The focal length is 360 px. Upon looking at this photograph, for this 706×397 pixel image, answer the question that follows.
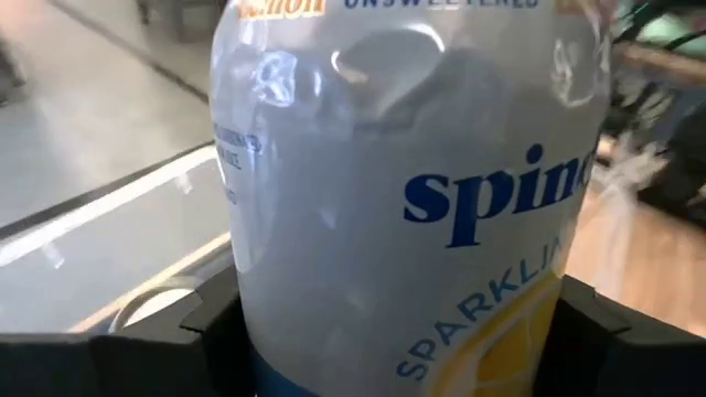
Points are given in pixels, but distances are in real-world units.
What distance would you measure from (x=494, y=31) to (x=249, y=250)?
0.174 feet

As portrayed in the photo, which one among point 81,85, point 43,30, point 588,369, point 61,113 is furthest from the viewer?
point 43,30

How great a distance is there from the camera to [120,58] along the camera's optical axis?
8.453 ft

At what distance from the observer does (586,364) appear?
2.39 inches

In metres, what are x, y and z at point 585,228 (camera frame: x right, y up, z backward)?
(0.318, -0.038, -0.491)

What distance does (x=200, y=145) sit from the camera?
1.942 meters

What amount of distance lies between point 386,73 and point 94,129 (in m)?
2.358

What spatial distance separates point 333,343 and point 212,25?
378.4 centimetres

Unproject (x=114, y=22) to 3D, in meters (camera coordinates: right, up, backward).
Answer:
(-2.071, 1.538, -3.033)

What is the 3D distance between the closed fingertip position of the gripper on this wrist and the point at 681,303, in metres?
0.483

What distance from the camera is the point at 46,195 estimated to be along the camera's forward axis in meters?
1.511

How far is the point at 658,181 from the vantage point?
1.783 ft

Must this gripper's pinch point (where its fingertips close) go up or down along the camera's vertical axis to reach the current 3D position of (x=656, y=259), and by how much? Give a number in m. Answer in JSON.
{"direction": "down", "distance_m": 0.057}

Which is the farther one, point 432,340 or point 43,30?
point 43,30

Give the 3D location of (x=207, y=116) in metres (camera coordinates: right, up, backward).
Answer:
(-0.900, 0.521, -2.173)

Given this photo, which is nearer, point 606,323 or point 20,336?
point 20,336

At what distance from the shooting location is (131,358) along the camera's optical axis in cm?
3.9

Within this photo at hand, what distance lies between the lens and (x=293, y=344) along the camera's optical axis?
65mm

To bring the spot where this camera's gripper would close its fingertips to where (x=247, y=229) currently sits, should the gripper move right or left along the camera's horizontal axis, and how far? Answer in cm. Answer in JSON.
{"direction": "left", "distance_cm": 3.0}

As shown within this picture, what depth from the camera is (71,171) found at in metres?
1.640

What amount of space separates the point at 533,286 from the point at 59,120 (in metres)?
2.517

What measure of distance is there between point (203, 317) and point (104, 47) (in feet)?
11.182

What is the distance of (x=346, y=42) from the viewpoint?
0.052 m

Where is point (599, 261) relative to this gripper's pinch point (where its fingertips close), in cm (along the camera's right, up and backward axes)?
(29.6, -5.7, -33.5)

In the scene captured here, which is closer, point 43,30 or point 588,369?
point 588,369

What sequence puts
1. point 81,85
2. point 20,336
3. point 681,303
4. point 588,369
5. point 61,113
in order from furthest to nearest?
point 81,85
point 61,113
point 681,303
point 588,369
point 20,336

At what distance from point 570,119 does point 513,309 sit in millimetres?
32
